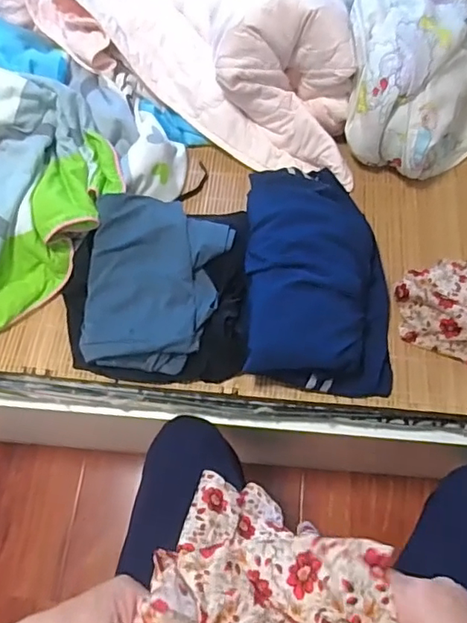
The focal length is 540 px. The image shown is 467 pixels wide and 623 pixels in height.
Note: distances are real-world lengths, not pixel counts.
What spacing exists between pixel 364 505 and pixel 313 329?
540mm

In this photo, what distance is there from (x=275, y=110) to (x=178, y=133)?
17.3 cm

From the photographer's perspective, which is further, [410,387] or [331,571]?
[410,387]

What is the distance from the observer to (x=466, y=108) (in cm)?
87.5

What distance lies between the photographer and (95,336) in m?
0.74

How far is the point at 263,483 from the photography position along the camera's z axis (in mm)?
1084

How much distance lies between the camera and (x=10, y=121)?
0.81 metres

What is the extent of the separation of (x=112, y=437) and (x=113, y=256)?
462 millimetres

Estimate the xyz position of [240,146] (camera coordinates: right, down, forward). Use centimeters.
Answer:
(1.2, -27.1, 88.1)

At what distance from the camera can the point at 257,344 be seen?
69.9cm

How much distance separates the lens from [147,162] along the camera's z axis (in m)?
0.81

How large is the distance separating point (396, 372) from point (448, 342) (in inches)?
3.18

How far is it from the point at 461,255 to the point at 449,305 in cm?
14.1

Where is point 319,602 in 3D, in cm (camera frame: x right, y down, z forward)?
(5.8, 19.8, 37.3)

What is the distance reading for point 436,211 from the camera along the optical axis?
85.6 cm

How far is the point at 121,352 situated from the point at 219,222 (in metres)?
0.25

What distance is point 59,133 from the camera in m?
0.81

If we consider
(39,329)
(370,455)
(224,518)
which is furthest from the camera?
(370,455)

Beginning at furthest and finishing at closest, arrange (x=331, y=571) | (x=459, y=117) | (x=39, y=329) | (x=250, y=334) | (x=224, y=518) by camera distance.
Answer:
(x=459, y=117) > (x=39, y=329) > (x=250, y=334) > (x=224, y=518) > (x=331, y=571)

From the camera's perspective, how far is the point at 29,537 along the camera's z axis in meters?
1.08

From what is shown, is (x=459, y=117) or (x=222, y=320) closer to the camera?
(x=222, y=320)

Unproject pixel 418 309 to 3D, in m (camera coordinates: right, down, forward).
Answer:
(0.253, -0.003, 0.739)

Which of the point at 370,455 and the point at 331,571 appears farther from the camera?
the point at 370,455
